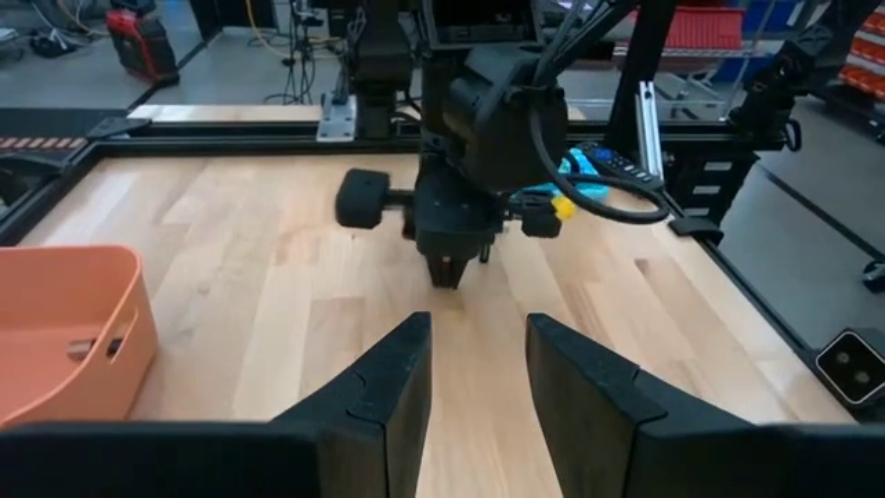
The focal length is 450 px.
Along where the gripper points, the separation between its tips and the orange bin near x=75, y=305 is 21.5 cm.
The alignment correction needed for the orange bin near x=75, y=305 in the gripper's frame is 30.1 cm to the left and 10.0 cm down.
